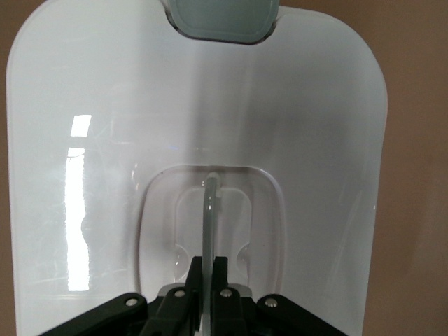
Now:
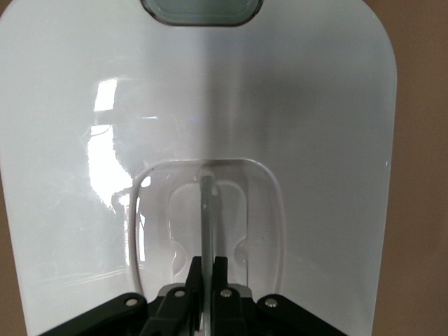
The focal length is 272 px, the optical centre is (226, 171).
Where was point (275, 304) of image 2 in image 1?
on the gripper
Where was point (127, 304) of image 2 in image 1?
on the gripper
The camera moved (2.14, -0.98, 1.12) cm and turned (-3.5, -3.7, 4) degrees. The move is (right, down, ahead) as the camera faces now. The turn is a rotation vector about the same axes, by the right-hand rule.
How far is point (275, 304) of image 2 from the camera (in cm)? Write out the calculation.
Match in image 1: it moves with the camera, so can't triangulate
Depth by eye: about 10.9 cm
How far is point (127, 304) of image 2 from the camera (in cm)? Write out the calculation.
Match in image 1: it moves with the camera, so can't triangulate
Depth by eye: about 10.9 cm
